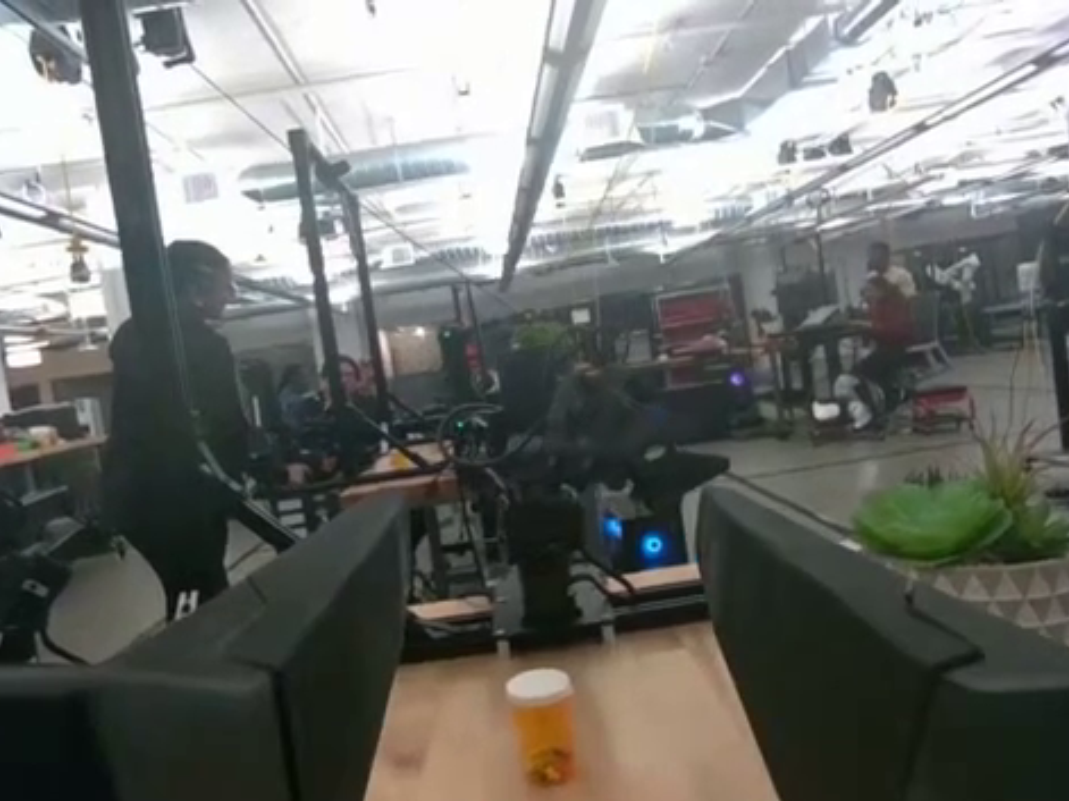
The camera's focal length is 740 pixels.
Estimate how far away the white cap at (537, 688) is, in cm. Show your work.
Real size ≈ 4.6 cm
Endpoints: (507, 688), (570, 688)
Size in the image = 570 − 507 = 63 px
Depth = focal length × real size / size in the image = 740 × 4.6 / 63 = 54.0 cm
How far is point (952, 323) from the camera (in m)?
4.79
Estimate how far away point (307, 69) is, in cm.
382.7
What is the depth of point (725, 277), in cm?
510.6
